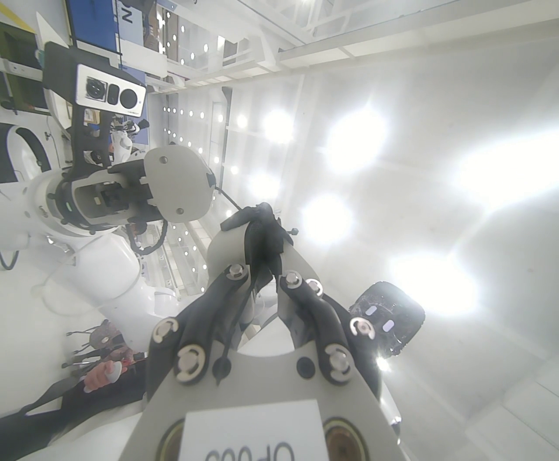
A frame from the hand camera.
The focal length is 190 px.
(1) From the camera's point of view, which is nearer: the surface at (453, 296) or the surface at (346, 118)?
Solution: The surface at (453, 296) is closer.
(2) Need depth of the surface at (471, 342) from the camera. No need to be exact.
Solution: Approximately 3.0 m.
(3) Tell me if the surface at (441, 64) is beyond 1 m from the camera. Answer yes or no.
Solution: Yes.
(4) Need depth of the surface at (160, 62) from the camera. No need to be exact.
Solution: Looks like 5.0 m.
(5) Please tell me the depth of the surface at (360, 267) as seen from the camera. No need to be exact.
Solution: Around 3.9 m.
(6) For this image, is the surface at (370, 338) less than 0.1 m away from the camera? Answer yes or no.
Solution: Yes.
